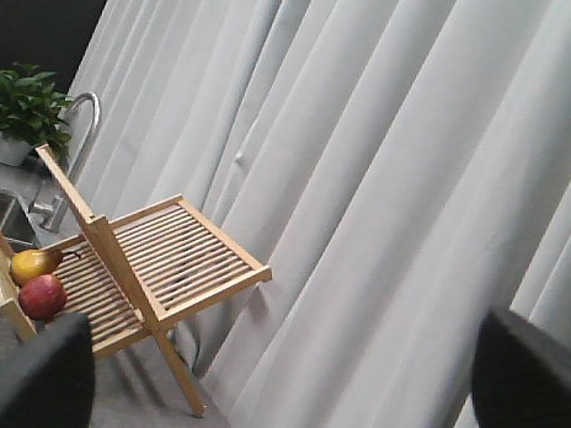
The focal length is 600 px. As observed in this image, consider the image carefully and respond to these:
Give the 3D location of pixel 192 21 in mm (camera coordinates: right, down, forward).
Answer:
(-272, -564, 1750)

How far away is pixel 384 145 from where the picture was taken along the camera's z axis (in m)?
0.930

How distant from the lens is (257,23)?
136.3 cm

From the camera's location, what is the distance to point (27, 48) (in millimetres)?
2406

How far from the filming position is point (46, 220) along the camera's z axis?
1.627m

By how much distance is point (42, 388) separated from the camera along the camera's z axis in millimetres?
87

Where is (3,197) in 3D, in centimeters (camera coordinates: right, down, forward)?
(-81.9, -4.9, 177.2)

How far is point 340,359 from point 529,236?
334 mm

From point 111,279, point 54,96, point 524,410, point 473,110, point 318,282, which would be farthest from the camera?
point 54,96

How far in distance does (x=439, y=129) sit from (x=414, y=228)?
0.147 meters

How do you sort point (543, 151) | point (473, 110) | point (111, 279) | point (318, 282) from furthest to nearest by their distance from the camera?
1. point (111, 279)
2. point (318, 282)
3. point (473, 110)
4. point (543, 151)

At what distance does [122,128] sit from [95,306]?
1025mm

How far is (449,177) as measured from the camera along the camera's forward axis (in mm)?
861

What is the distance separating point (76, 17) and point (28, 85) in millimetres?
509

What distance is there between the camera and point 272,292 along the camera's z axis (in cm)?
105.4

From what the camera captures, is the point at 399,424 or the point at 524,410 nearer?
the point at 524,410

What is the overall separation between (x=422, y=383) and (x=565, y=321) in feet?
0.640

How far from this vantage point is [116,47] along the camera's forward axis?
7.286ft

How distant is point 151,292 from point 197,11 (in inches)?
39.69

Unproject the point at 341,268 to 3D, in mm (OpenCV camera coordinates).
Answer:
(87, 85, 937)

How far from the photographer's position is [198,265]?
1084 mm

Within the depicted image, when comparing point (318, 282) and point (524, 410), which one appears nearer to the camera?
point (524, 410)

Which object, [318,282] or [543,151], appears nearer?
[543,151]
